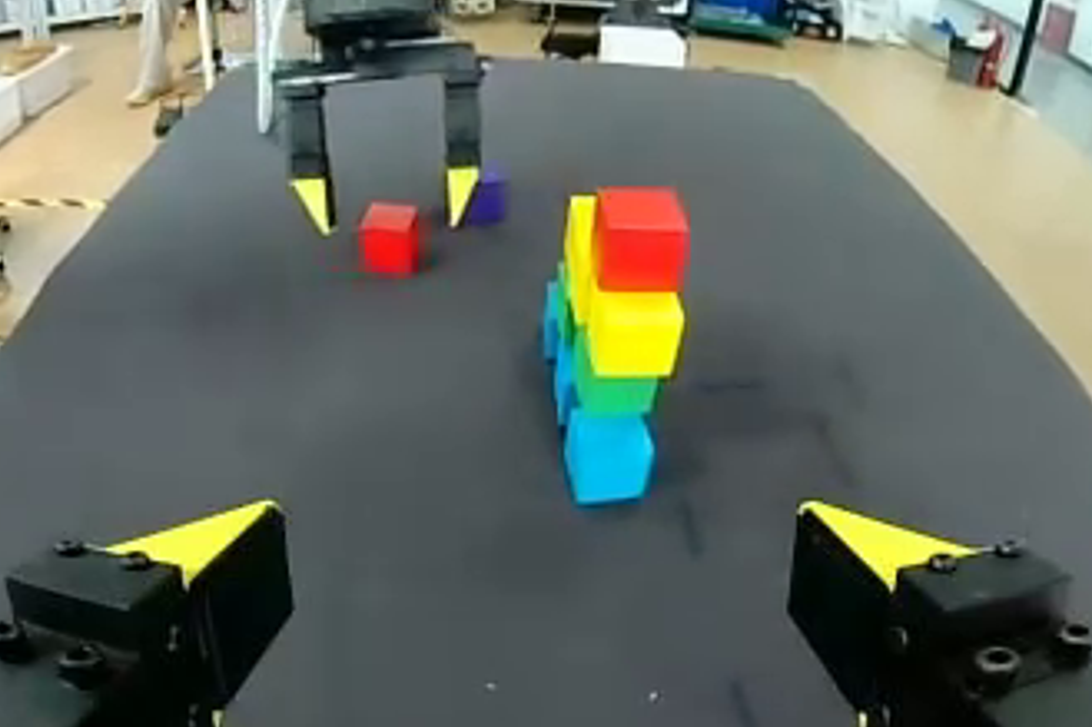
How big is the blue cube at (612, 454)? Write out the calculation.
Actual size ~ 3.5 cm
Opposite edges: (565, 454), (652, 454)
Apparent size = 652 - 565 = 87 px
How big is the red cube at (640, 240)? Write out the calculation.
Actual size ~ 3.8 cm
Opposite edges: (640, 190), (640, 290)
Apparent size = 290 - 190 = 100 px
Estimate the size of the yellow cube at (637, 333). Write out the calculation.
Actual size ~ 3.6 cm
Opposite edges: (585, 333), (682, 333)
Apparent size = 682 - 585 = 97 px
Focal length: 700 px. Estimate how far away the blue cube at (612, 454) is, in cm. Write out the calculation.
Depth = focal length * actual size / apparent size = 700 * 3.5 / 87 = 28.2 cm
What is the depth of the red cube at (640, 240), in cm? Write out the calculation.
Depth = focal length * actual size / apparent size = 700 * 3.8 / 100 = 26.6 cm
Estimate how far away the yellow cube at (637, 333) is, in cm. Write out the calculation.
Depth = focal length * actual size / apparent size = 700 * 3.6 / 97 = 26.0 cm
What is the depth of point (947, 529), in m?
0.279
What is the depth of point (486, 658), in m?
0.223
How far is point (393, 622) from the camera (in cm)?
23.2
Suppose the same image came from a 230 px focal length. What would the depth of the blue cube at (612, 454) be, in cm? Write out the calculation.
Depth = focal length * actual size / apparent size = 230 * 3.5 / 87 = 9.3 cm
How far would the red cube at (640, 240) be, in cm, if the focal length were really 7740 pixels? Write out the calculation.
Depth = focal length * actual size / apparent size = 7740 * 3.8 / 100 = 294.1 cm
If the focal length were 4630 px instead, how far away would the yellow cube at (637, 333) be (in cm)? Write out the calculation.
Depth = focal length * actual size / apparent size = 4630 * 3.6 / 97 = 171.8 cm
